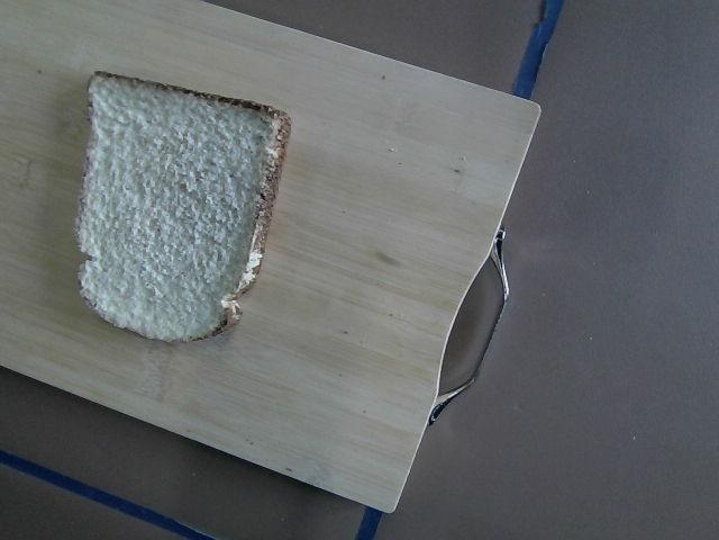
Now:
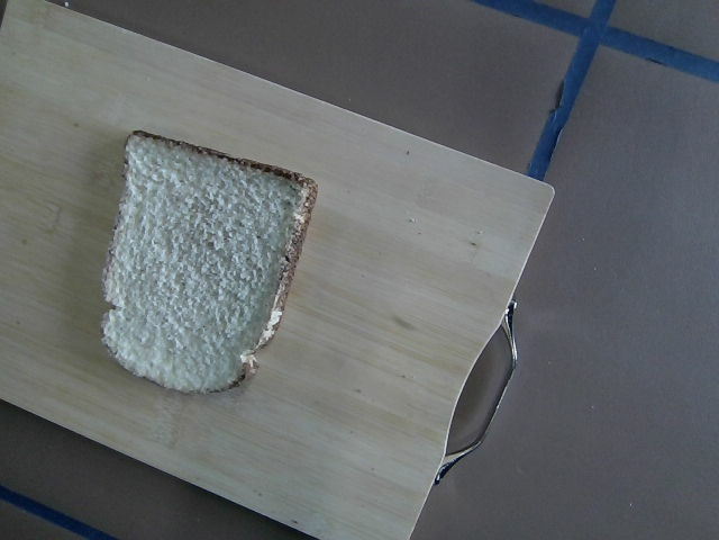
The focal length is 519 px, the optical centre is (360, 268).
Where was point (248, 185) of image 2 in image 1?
[217, 120]
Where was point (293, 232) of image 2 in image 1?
[267, 167]
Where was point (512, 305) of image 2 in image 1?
[501, 234]
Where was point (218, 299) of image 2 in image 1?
[195, 244]
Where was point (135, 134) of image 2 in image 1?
[97, 74]
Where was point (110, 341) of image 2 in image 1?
[89, 293]
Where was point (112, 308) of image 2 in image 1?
[88, 259]
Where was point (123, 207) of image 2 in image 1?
[90, 153]
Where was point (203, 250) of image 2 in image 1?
[176, 193]
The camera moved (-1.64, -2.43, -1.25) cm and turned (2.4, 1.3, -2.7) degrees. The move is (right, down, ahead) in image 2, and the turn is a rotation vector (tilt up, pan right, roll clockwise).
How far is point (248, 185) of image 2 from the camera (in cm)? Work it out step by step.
Match in image 1: (217, 120)
Lens distortion: small
Without the rotation = (217, 120) rotated by (-2.4, -1.3, 2.7) degrees = (213, 136)
Disparity in y = 136 - 185 = -49 px
Pixels from centre = 136 - 268 = -132 px
Depth = (focal length · move down - pixels from centre · move ahead) / disparity = (519 · (-2.43) - (-132) · (-1.25)) / (-49) = (-1261.17 - 165) / (-49) = -1426.17 / (-49) = 29.1 cm
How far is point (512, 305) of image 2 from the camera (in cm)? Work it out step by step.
Match in image 1: (501, 234)
Lens distortion: small
Without the rotation = (501, 234) rotated by (-2.4, -1.3, 2.7) degrees = (489, 262)
Disparity in y = 262 - 305 = -43 px
Pixels from centre = 262 - 268 = -6 px
Depth = (focal length · move down - pixels from centre · move ahead) / disparity = (519 · (-2.43) - (-6) · (-1.25)) / (-43) = (-1261.17 - 7.5) / (-43) = -1268.67 / (-43) = 29.5 cm
